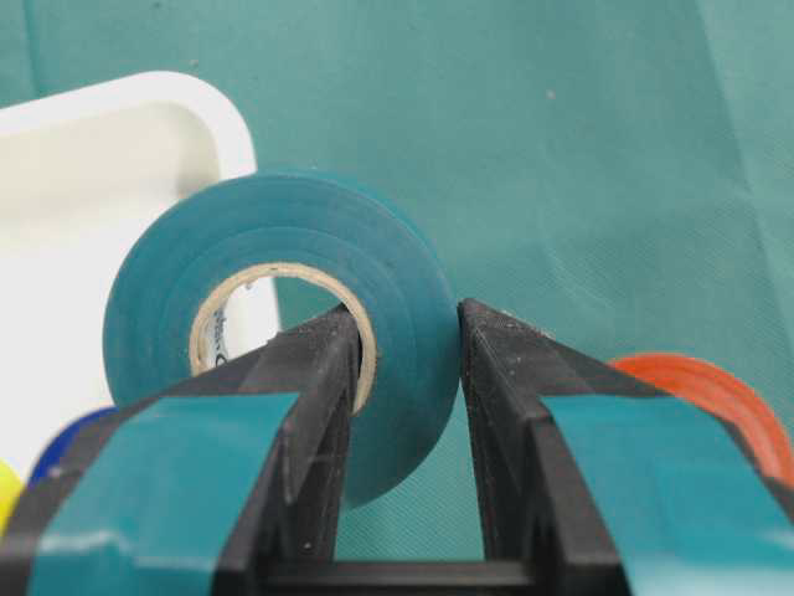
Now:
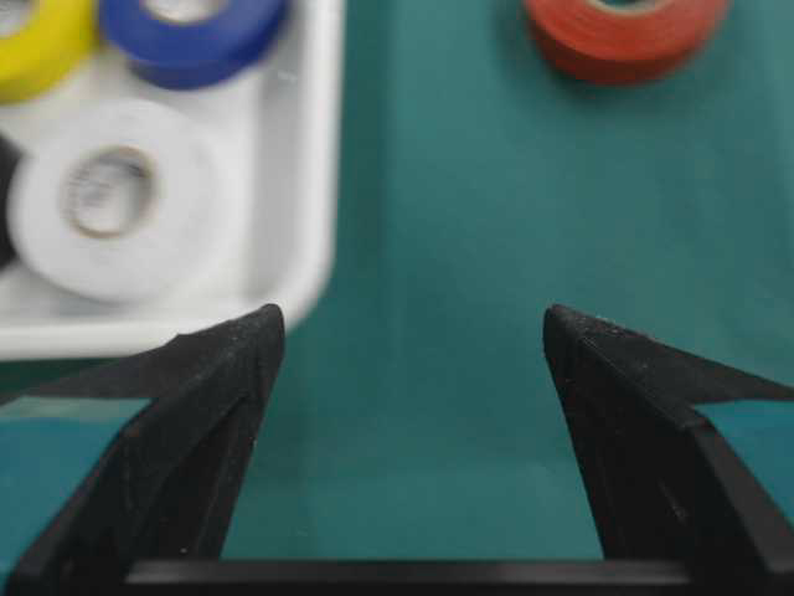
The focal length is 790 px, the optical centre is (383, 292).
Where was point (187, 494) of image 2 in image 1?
on the gripper
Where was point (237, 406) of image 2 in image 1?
on the gripper
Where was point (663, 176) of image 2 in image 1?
out of view
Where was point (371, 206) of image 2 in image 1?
out of view
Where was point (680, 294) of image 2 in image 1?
out of view
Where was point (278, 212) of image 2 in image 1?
out of view
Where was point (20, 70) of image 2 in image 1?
out of view
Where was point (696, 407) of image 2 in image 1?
on the gripper
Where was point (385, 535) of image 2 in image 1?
out of view
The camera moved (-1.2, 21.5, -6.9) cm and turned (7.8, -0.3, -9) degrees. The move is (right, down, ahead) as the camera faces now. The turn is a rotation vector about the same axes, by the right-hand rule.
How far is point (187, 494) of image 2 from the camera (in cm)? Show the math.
In image 1: it moves with the camera, so can't triangulate
Depth ≈ 13.0 cm
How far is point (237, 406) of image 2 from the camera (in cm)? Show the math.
In image 1: it moves with the camera, so can't triangulate
Depth ≈ 14.3 cm
